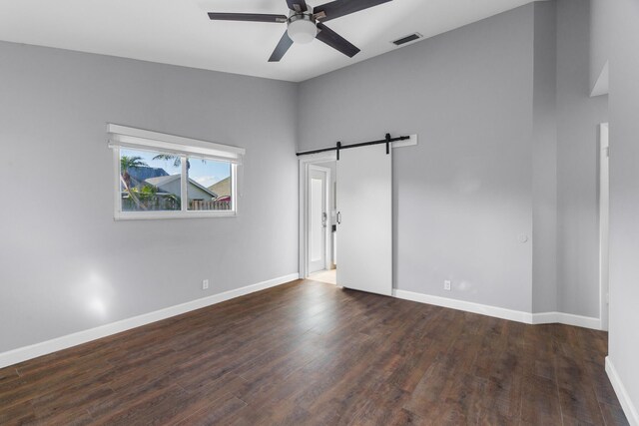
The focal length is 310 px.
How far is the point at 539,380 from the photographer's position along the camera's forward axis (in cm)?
230

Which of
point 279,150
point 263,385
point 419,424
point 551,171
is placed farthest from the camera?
point 279,150

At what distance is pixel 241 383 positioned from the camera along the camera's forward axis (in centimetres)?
229

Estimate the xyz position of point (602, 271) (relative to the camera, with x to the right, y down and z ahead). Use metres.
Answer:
(2.93, 0.61, 3.17)

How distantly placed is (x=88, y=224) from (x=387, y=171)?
141 inches

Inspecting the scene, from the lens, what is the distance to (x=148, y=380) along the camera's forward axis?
92.4 inches

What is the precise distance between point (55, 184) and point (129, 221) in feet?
2.36

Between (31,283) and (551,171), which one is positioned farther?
(551,171)

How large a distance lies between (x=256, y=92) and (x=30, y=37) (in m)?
2.55

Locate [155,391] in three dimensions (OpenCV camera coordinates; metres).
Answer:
(-1.18, 1.29, 2.21)

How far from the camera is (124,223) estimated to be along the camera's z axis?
3.27 metres

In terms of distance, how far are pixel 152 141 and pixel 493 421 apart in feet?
13.0

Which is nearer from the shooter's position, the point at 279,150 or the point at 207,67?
the point at 207,67

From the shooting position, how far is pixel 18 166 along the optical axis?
2627 mm

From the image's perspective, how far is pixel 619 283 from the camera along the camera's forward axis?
6.87 ft

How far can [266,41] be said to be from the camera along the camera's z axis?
11.1 feet

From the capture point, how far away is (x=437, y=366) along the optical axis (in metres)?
2.52

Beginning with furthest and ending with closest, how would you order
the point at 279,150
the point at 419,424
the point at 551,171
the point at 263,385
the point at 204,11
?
1. the point at 279,150
2. the point at 551,171
3. the point at 204,11
4. the point at 263,385
5. the point at 419,424

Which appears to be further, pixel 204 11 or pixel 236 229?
pixel 236 229

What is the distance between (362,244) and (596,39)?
132 inches

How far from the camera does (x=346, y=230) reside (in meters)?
4.79

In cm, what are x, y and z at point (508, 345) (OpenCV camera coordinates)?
(177, 124, 287)

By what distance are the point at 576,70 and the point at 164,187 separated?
15.7 ft
